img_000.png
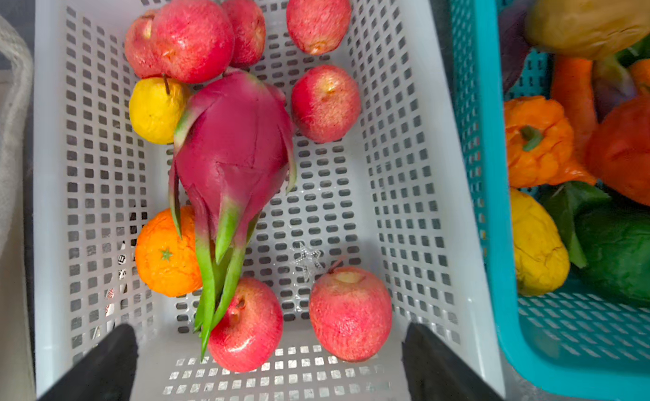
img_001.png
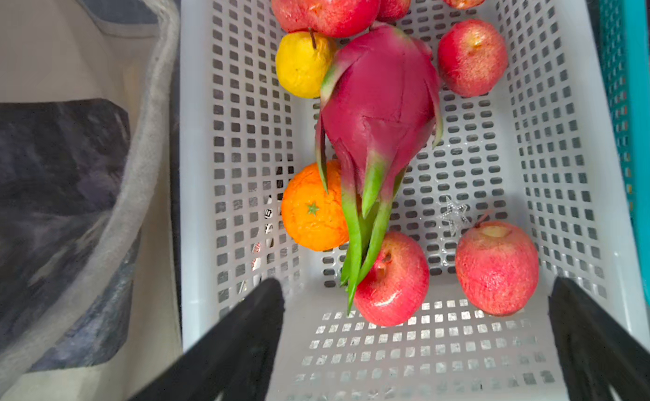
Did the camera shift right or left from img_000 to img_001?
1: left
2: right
1
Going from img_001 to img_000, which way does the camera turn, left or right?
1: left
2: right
2
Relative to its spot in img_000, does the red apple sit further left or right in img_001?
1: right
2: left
1
